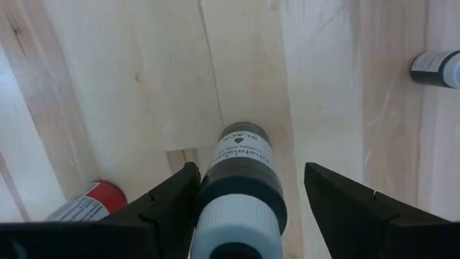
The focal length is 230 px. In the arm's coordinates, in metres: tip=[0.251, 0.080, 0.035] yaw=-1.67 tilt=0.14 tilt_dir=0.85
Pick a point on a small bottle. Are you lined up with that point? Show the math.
Small bottle: pixel (435, 71)
Going straight down, the gripper lands at: (253, 170)
Gap right in the image ≈ 0.090 m
Gap up in the image ≈ 0.045 m
Image right, in the arm's axes = (cos(yaw), sin(yaw)) = (cos(-1.67), sin(-1.67)) = (-0.099, -0.995)
Image up, in the arm's axes = (-sin(yaw), cos(yaw)) = (0.995, -0.099)
Move = gap right × image right + gap up × image up = 0.090 × (-0.099, -0.995) + 0.045 × (0.995, -0.099) = (0.036, -0.094) m
Target = tip + move = (0.251, 0.080) + (0.036, -0.094) = (0.287, -0.014) m
Length of the move = √(0.036² + (-0.094)²) = 0.101 m
Lined up (within 0.02 m)? 0.101 ≥ 0.02, so no
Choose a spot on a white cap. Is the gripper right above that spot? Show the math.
White cap: pixel (237, 220)
Going straight down, the gripper lands at: (253, 170)
Gap right in the image ≈ -0.004 m
Gap up in the image ≈ 0.008 m (measured parallel to the ground, though from here the point appears below the landing spot)
Image right, in the arm's axes = (cos(yaw), sin(yaw)) = (cos(-1.67), sin(-1.67)) = (-0.099, -0.995)
Image up, in the arm's axes = (-sin(yaw), cos(yaw)) = (0.995, -0.099)
Move = gap right × image right + gap up × image up = -0.004 × (-0.099, -0.995) + 0.008 × (0.995, -0.099) = (0.008, 0.003) m
Target = tip + move = (0.251, 0.080) + (0.008, 0.003) = (0.259, 0.083) m
Length of the move = √(0.008² + 0.003²) = 0.009 m
Lined up (within 0.02 m)? 0.009 < 0.02, so yes
